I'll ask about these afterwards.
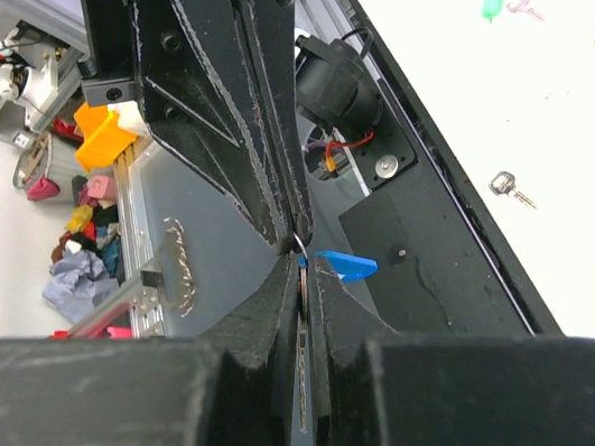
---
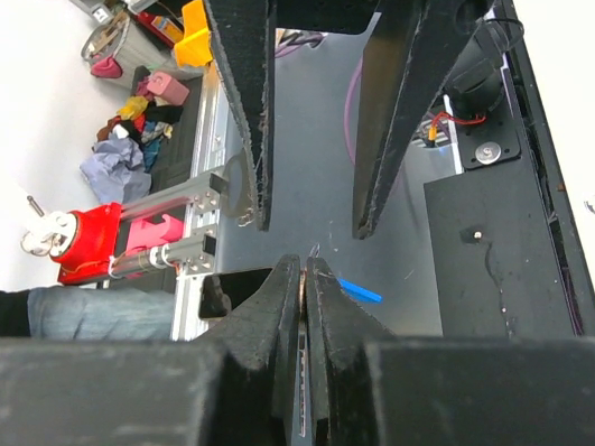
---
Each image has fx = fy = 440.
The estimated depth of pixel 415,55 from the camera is 11.6cm.
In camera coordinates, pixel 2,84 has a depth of 216.8cm.
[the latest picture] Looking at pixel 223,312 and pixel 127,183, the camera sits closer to pixel 223,312.
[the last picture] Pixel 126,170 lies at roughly 239.8cm from the camera.
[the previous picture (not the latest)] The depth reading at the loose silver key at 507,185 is 43.6cm.
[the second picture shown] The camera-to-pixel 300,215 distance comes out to 68.2cm.
